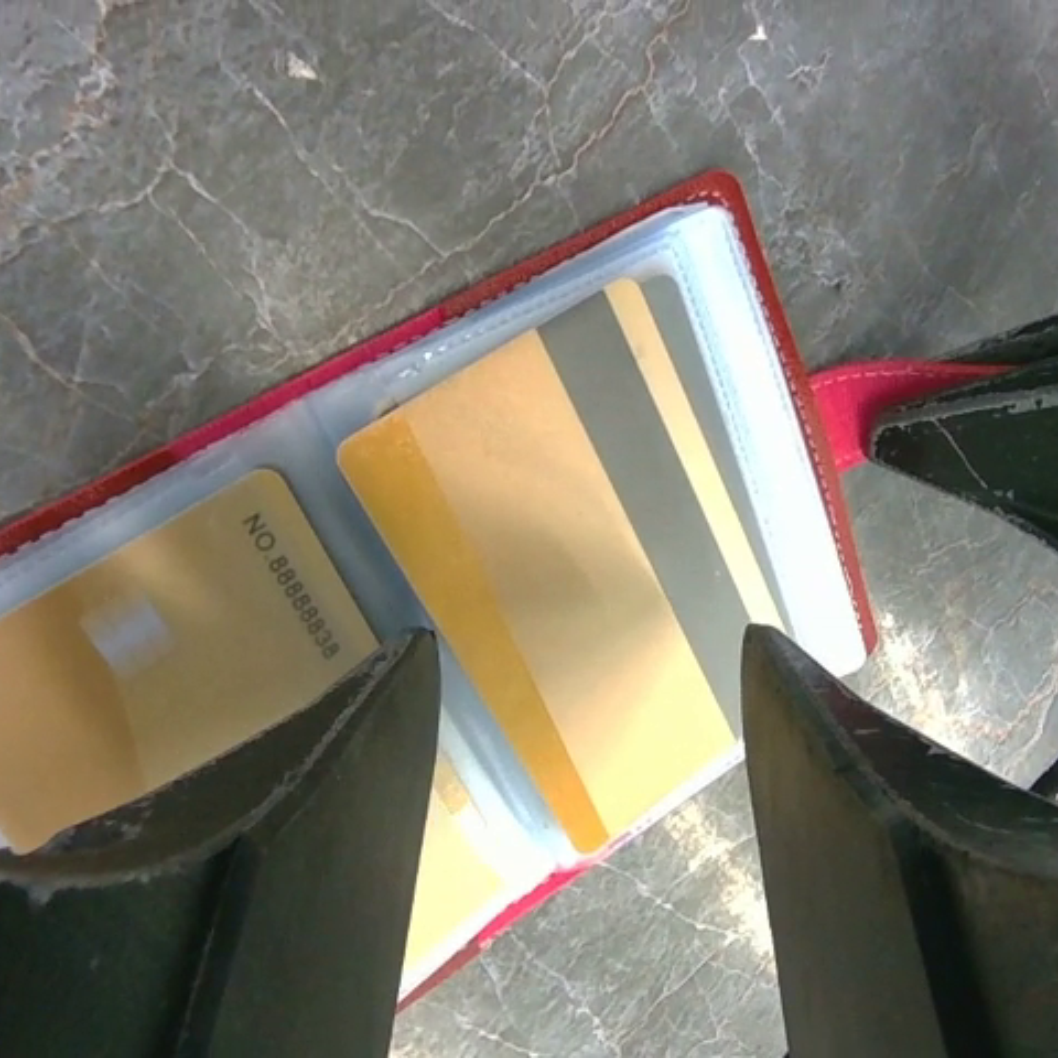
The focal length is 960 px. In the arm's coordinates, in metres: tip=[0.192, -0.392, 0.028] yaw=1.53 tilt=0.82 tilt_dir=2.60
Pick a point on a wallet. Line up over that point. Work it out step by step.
Wallet: pixel (534, 483)
Going straight down, the gripper lands at: (560, 635)
Gap right in the picture: about -0.005 m
Gap up in the picture: about 0.026 m
Picture right, in the arm's axes = (cos(yaw), sin(yaw)) = (cos(1.53), sin(1.53)) = (0.041, 0.999)
Picture up, in the arm's axes = (-sin(yaw), cos(yaw)) = (-0.999, 0.041)
Move = gap right * picture right + gap up * picture up = -0.005 * (0.041, 0.999) + 0.026 * (-0.999, 0.041) = (-0.026, -0.004) m
Target = tip + move = (0.192, -0.392) + (-0.026, -0.004) = (0.166, -0.396) m
Distance to move = sqrt((-0.026)^2 + (-0.004)^2) = 0.026 m
Lined up already (within 0.02 m)? 0.026 >= 0.02, so no
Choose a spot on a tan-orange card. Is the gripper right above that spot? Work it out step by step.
Tan-orange card: pixel (197, 638)
Going straight down, the gripper lands at: (560, 635)
Gap right in the picture: about -0.055 m
Gap up in the picture: about 0.007 m
Picture right, in the arm's axes = (cos(yaw), sin(yaw)) = (cos(1.53), sin(1.53)) = (0.041, 0.999)
Picture up, in the arm's axes = (-sin(yaw), cos(yaw)) = (-0.999, 0.041)
Move = gap right * picture right + gap up * picture up = -0.055 * (0.041, 0.999) + 0.007 * (-0.999, 0.041) = (-0.009, -0.055) m
Target = tip + move = (0.192, -0.392) + (-0.009, -0.055) = (0.183, -0.447) m
Distance to move = sqrt((-0.009)^2 + (-0.055)^2) = 0.056 m
Lined up (within 0.02 m)? 0.056 >= 0.02, so no
